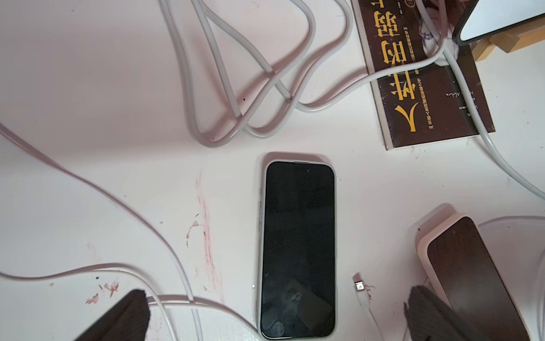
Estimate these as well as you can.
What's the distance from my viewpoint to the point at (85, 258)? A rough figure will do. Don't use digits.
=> Twenty-three centimetres
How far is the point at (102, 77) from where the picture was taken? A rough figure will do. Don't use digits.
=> Twenty-five centimetres
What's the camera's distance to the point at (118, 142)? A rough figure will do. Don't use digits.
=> Twenty-four centimetres
